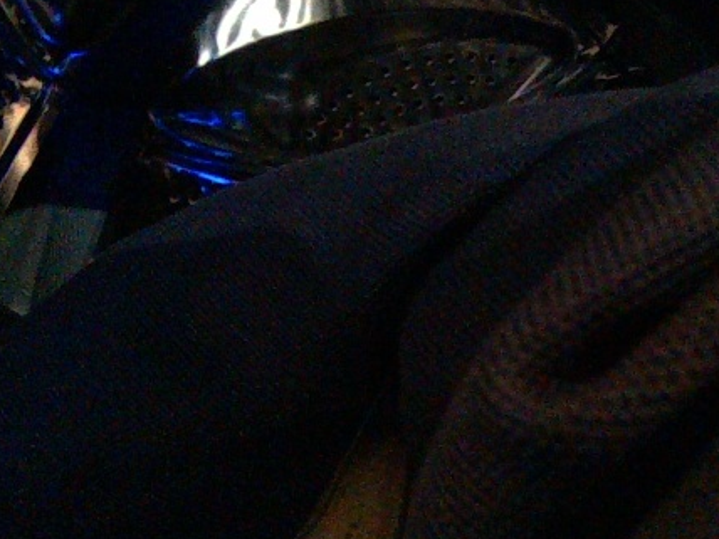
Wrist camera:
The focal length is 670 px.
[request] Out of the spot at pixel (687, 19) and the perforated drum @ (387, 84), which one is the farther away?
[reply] the perforated drum @ (387, 84)
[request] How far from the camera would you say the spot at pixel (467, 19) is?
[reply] 51.7 cm
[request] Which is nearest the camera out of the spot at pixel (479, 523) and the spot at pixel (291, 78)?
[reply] the spot at pixel (479, 523)
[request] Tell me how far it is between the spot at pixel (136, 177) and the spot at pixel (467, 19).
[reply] 27.9 cm
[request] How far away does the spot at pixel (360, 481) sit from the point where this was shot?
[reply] 7.2 cm
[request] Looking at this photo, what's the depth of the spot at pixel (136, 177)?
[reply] 48.5 cm
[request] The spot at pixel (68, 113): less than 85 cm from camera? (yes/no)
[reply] yes
